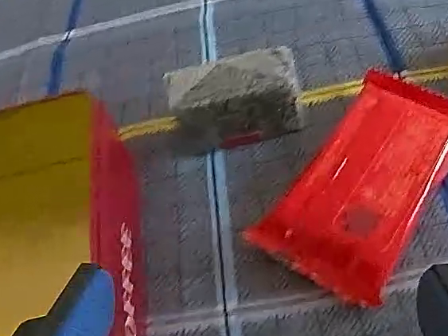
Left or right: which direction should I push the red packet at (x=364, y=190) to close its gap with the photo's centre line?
Left
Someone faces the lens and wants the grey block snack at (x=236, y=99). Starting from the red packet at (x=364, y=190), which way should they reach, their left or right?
Right
